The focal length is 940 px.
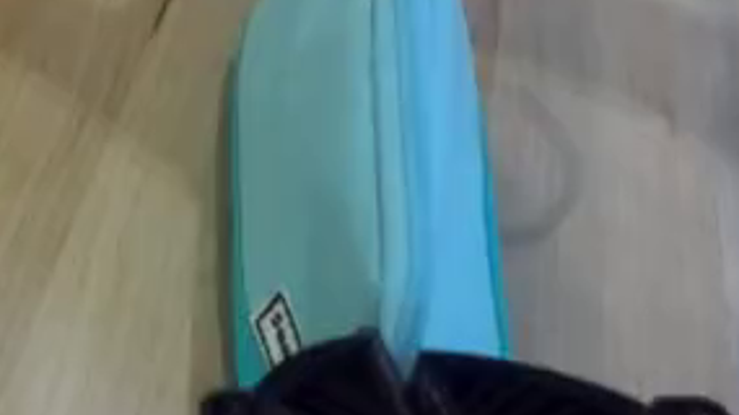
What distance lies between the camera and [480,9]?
430 millimetres

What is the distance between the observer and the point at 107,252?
300 mm

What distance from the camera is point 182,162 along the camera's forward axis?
1.089 ft

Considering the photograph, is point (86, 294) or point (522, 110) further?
point (522, 110)

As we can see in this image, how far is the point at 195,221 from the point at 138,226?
0.020 m

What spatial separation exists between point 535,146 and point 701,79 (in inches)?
3.86

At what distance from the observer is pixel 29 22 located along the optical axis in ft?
1.155

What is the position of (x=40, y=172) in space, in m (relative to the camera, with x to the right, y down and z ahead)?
(-0.112, -0.013, 0.311)

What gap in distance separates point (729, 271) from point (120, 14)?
0.248 metres

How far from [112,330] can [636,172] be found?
0.712 feet

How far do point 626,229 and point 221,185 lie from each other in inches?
5.97

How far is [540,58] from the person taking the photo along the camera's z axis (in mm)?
422

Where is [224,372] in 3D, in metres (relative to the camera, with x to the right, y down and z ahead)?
(-0.044, 0.051, 0.285)

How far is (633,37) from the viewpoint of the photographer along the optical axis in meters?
0.446

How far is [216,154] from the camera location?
33.8 cm

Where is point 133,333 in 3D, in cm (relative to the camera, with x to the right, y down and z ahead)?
(-7.3, 3.9, 28.5)

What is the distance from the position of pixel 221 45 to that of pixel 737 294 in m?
0.211

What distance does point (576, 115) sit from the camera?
40.5cm

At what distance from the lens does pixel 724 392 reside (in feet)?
1.115
